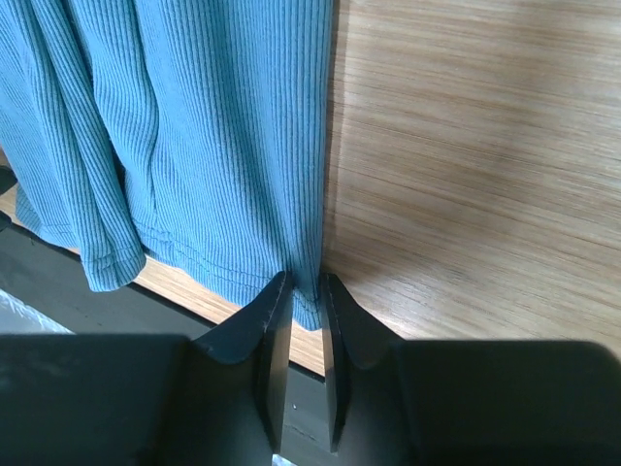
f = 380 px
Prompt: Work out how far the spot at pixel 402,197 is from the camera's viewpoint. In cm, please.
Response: Approx. 11.5 cm

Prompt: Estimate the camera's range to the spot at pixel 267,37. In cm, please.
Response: Approx. 9.9 cm

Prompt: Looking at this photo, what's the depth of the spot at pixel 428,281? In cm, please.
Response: Approx. 12.8 cm

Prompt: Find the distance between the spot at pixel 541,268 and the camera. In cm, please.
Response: Approx. 10.7 cm

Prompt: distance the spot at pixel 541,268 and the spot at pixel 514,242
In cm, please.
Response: Approx. 1.1 cm

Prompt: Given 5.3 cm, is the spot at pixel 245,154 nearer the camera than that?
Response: No

